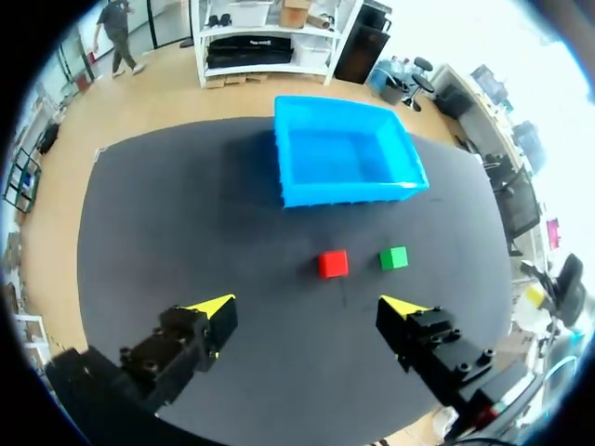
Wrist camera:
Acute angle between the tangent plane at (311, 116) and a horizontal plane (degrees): 83
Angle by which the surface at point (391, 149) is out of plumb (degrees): 5
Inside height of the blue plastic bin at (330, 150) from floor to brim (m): 0.069
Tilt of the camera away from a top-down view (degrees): 20
